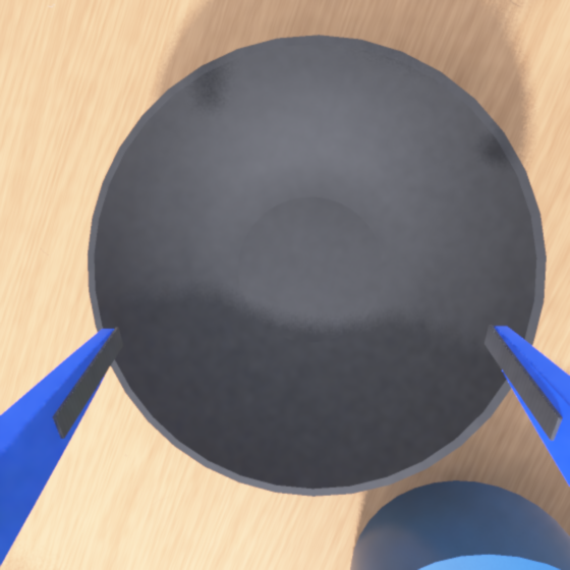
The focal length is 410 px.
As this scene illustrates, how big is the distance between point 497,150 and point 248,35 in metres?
0.127

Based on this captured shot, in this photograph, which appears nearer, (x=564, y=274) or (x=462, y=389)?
(x=462, y=389)

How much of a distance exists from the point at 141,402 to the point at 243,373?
4.8 cm

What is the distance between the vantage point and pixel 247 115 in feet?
0.555

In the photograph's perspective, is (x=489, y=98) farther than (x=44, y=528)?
No

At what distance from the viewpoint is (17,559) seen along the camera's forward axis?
23.6 cm

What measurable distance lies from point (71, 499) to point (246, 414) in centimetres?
12.8

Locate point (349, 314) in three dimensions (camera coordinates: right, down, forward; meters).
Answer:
(0.030, 0.014, 0.190)

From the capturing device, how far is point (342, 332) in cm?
19.1

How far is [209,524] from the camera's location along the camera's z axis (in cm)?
21.4

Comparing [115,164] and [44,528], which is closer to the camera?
[115,164]

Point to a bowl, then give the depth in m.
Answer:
(316, 264), 0.191 m

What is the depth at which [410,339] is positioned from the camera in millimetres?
179

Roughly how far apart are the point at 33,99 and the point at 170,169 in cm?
10.3

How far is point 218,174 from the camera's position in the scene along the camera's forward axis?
0.184 m

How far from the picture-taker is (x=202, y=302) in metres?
0.195

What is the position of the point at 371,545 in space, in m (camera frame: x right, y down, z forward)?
(0.039, 0.117, 0.183)

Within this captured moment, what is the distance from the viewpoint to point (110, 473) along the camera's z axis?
8.72 inches
